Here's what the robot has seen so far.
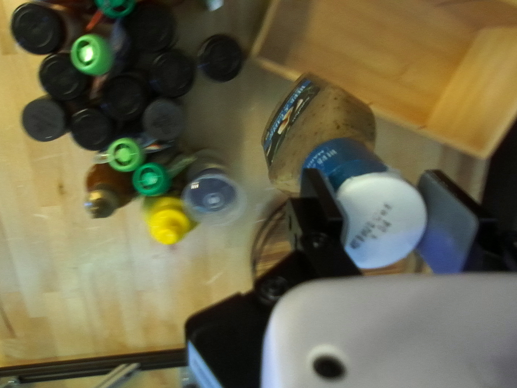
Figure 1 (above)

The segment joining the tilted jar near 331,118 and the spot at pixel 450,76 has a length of 358 millimeters.
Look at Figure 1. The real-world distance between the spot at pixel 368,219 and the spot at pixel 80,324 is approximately 569 millimeters.
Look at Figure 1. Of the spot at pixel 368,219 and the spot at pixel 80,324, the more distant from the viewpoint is the spot at pixel 80,324.
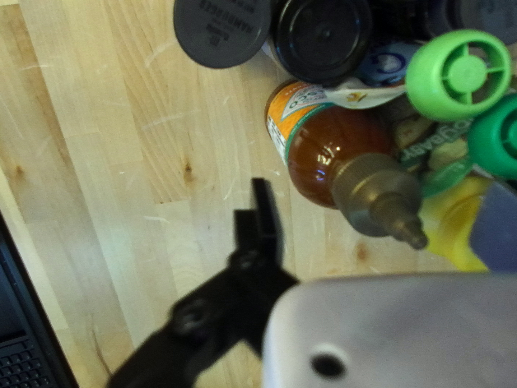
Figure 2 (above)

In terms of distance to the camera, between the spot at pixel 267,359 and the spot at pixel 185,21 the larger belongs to the spot at pixel 185,21.
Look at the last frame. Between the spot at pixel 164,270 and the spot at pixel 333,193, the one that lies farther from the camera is the spot at pixel 164,270.
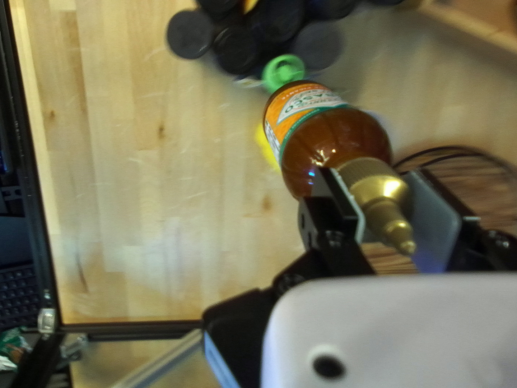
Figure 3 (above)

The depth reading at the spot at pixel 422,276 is 86 millimeters.
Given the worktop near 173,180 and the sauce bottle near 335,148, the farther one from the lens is the worktop.
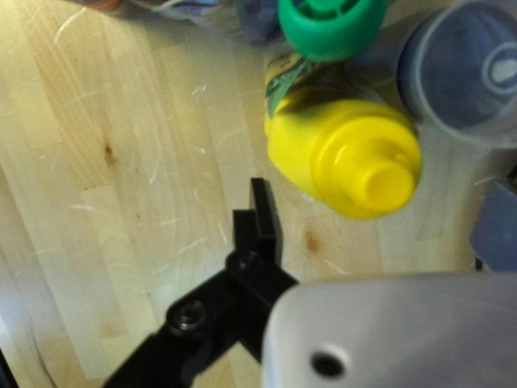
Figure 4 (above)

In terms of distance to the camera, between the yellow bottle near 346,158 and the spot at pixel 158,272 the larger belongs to the spot at pixel 158,272.
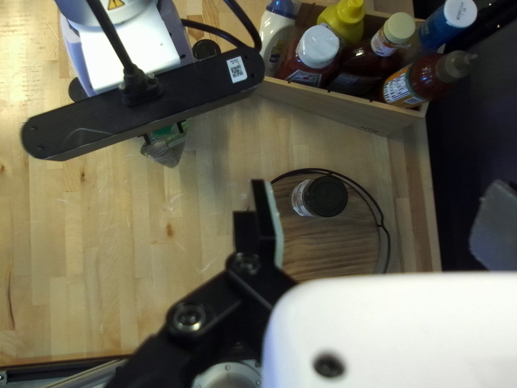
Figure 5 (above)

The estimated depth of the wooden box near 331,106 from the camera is 618 millimeters.
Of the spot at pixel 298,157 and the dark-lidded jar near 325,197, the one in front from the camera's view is the dark-lidded jar near 325,197.
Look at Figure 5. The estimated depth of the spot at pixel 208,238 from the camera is 634 millimeters.
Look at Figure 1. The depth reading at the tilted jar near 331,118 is 228 millimeters.
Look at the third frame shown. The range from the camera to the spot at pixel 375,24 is 454 millimeters.
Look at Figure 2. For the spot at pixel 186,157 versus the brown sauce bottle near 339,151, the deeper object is the spot at pixel 186,157.
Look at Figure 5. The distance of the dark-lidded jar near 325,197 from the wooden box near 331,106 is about 189 millimeters.
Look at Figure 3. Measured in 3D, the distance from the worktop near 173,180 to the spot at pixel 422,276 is 438 millimeters.
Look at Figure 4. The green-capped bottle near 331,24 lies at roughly 110 millimeters from the camera.
